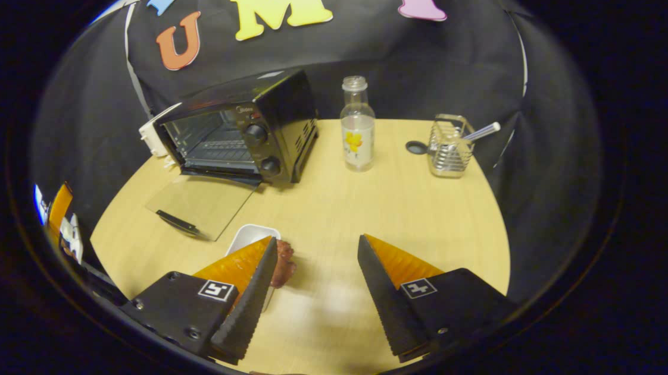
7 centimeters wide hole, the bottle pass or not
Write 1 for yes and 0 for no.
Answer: 1
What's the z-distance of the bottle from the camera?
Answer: approximately 29.8 centimeters
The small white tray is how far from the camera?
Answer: approximately 25.0 centimeters
